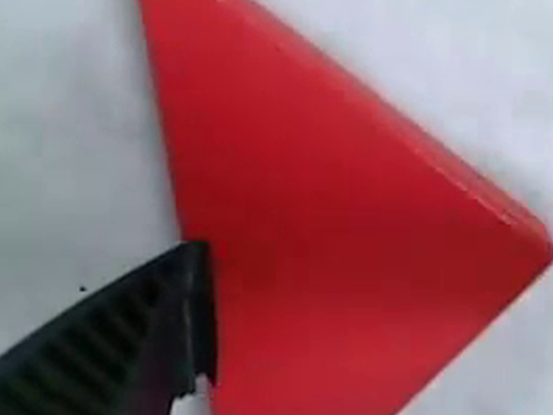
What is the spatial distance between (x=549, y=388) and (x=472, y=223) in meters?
0.039

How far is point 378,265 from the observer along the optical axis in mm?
122

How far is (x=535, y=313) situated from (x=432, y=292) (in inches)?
0.87

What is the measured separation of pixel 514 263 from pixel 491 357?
2.6 cm

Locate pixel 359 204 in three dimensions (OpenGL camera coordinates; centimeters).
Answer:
(1.0, 0.0, -11.8)

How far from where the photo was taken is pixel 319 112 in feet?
0.369

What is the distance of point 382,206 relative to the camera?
11.8cm

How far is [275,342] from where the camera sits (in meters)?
0.130

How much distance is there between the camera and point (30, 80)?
12.4cm

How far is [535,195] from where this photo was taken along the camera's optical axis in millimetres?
128

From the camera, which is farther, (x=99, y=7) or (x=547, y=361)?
(x=547, y=361)

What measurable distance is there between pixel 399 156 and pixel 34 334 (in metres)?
0.047

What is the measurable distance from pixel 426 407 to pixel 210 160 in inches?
2.15

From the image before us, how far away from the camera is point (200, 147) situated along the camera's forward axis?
0.117m

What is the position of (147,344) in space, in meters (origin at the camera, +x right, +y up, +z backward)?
(-0.014, -0.015, -0.107)

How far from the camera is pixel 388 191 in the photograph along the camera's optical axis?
11.7cm

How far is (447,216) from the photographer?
117mm

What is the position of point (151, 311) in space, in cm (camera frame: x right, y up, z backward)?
(-1.4, -1.2, -11.2)

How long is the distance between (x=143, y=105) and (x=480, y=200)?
45mm
